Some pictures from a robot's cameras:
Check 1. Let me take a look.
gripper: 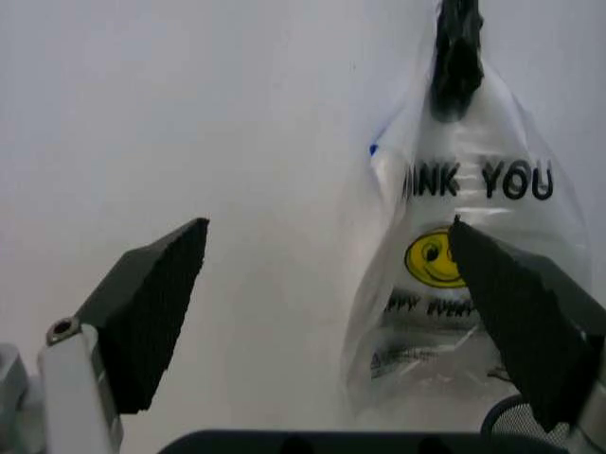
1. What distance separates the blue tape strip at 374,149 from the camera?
15.2in
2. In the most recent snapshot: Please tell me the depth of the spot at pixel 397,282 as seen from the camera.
17.8in
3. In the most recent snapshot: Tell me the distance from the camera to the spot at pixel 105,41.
13.9in
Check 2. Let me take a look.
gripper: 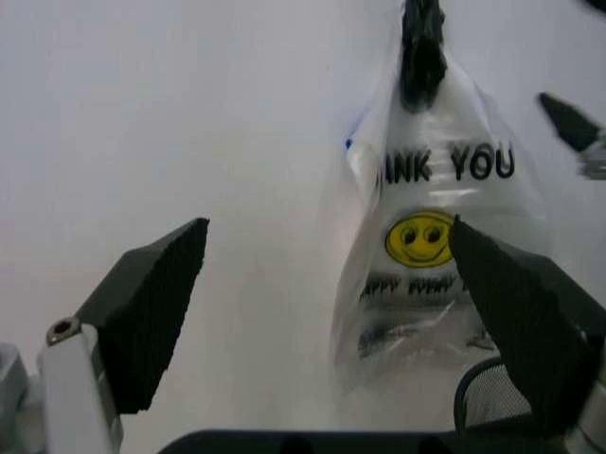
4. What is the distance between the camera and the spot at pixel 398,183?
18.2in
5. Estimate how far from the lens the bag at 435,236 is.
18.0in
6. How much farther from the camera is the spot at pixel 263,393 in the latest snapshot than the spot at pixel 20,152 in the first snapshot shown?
5.6in
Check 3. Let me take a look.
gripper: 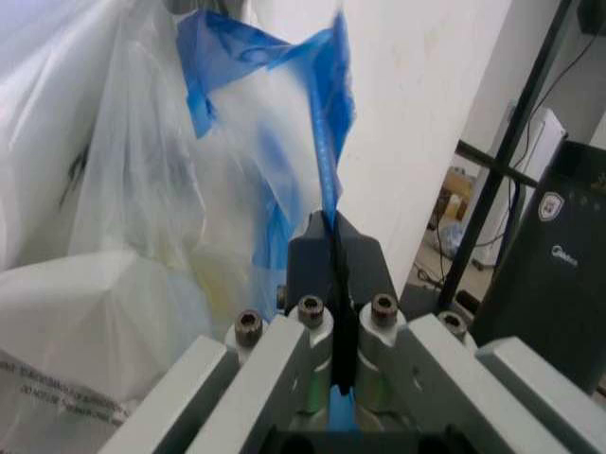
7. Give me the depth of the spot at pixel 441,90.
18.9in
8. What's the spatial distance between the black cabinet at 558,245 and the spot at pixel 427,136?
12.2in
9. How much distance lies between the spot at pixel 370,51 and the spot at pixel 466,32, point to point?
8.3in
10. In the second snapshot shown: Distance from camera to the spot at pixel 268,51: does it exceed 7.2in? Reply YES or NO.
YES
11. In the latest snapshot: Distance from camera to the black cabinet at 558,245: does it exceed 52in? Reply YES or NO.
NO
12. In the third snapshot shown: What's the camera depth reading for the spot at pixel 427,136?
19.8in
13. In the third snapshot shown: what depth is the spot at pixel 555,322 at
22.0in
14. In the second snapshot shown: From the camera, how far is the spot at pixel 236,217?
17.4in
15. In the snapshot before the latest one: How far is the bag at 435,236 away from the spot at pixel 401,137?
4.9in
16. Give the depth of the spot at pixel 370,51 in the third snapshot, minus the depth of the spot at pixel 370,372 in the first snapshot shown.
-3.7in
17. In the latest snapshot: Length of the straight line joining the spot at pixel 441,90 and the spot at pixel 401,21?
5.7in
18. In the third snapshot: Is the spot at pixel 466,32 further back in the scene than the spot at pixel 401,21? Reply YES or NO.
YES
